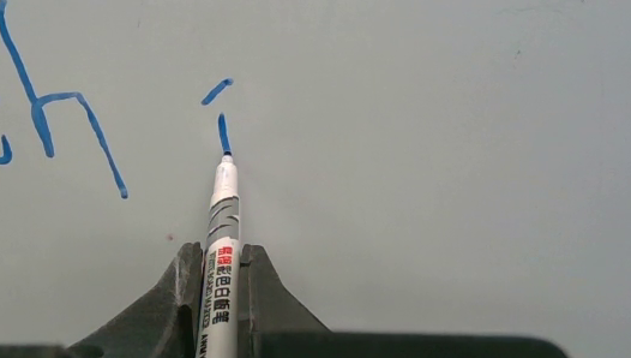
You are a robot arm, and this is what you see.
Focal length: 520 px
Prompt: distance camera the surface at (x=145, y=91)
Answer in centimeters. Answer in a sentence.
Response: The z-distance from the camera to the surface at (x=145, y=91) is 17.8 cm.

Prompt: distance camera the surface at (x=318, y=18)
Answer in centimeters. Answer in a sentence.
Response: The z-distance from the camera to the surface at (x=318, y=18) is 18.2 cm.

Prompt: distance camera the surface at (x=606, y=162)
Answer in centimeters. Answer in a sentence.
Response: The z-distance from the camera to the surface at (x=606, y=162) is 23.0 cm.

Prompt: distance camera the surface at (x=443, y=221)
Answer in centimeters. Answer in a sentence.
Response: The z-distance from the camera to the surface at (x=443, y=221) is 22.6 cm.

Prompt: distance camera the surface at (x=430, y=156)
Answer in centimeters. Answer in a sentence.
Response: The z-distance from the camera to the surface at (x=430, y=156) is 21.1 cm.

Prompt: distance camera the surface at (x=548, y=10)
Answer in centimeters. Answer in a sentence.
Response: The z-distance from the camera to the surface at (x=548, y=10) is 19.9 cm.

